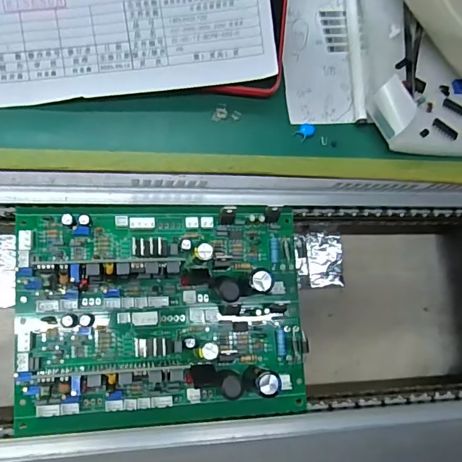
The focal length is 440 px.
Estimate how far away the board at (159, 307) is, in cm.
26.5
